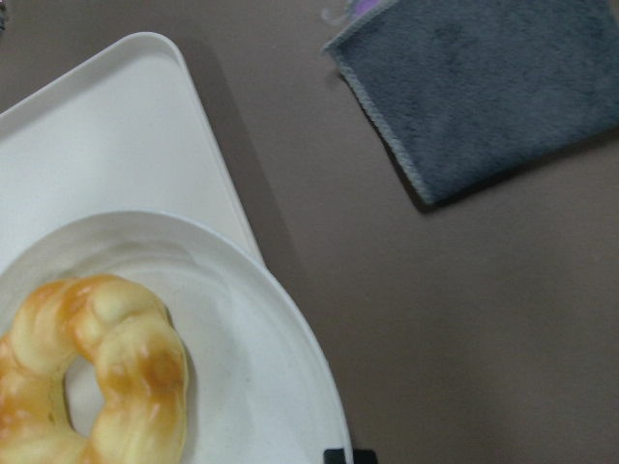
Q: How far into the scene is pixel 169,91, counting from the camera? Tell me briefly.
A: Close to 11.6 inches.
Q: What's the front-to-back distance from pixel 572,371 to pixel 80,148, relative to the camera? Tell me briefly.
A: by 3.6 inches
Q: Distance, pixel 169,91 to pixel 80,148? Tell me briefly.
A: They're about 3.0 inches apart.
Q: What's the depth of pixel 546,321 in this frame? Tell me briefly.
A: Estimated at 8.8 inches.
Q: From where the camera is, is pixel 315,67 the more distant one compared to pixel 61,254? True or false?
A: True.
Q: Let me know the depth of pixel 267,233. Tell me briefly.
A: Approximately 10.6 inches.
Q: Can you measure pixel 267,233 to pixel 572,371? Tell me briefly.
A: Roughly 6.9 inches.
